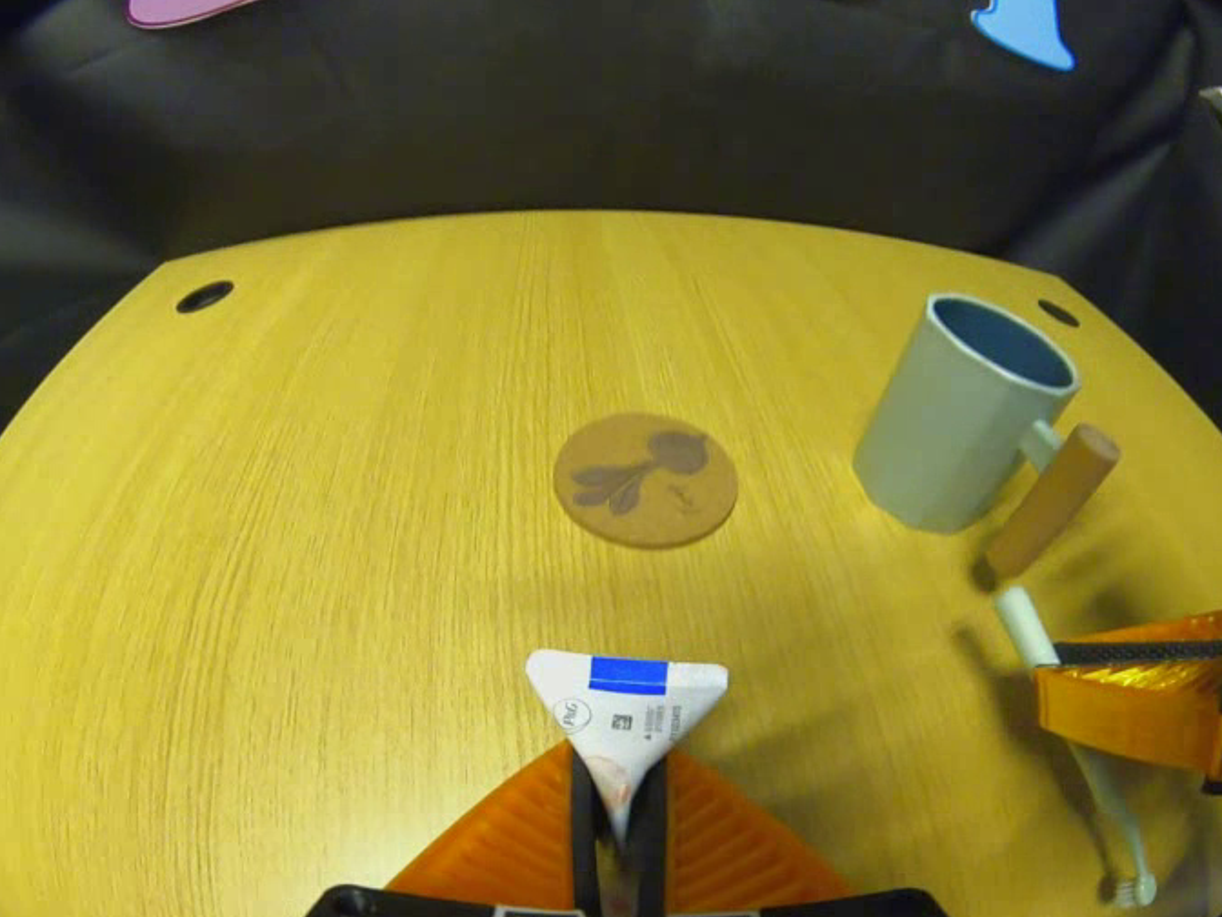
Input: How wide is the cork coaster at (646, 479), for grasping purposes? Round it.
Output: about 9 cm
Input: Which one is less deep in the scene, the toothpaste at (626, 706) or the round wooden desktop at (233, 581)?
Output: the toothpaste
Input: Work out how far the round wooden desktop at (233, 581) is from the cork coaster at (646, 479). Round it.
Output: about 20 cm
